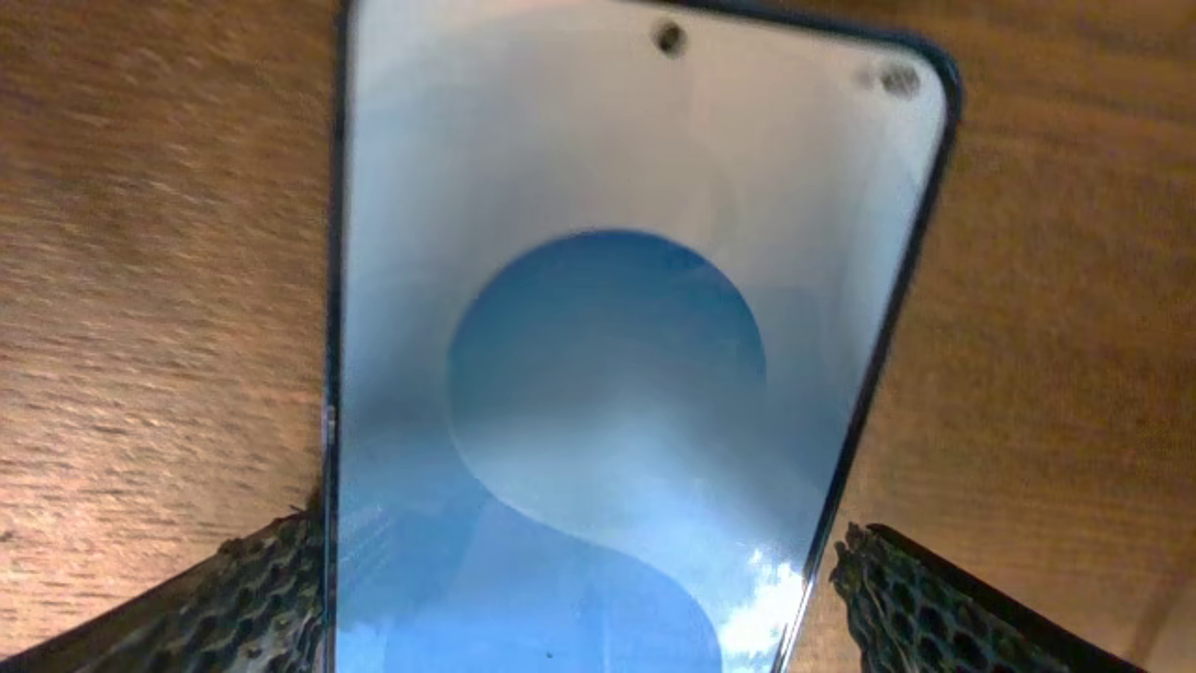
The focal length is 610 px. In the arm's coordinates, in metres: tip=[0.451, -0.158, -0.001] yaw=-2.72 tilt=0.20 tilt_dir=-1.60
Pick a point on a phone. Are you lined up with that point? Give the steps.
Phone: pixel (641, 171)
Spot straight below the gripper: (593, 552)
Gap right in the image ~ 0.006 m
Gap up in the image ~ 0.058 m
Image right, in the arm's axes = (cos(yaw), sin(yaw)) = (cos(-2.72), sin(-2.72)) = (-0.912, -0.409)
Image up, in the arm's axes = (-sin(yaw), cos(yaw)) = (0.409, -0.912)
Move = gap right * image right + gap up * image up = 0.006 * (-0.912, -0.409) + 0.058 * (0.409, -0.912) = (0.018, -0.055) m
New position = tip + move = (0.451, -0.158) + (0.018, -0.055) = (0.469, -0.213) m
Distance to move = sqrt(0.018**2 + (-0.055)**2) = 0.058 m
Lined up (within 0.02 m)? 0.058 >= 0.02, so no
